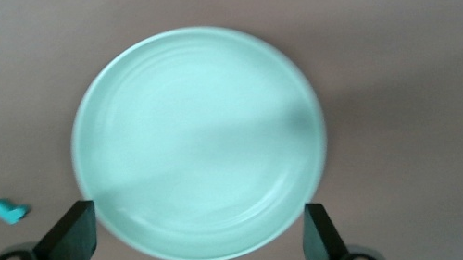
What's the horizontal offset of the pale green plate at x=198, y=137 from the tool tip in this view (meters)? A rough figure will do.
Left: 0.01 m
How far in the gripper's pointing direction does the pale green plate at x=198, y=137 lie beyond the fingertips (meters)? A rough figure will do.
0.14 m
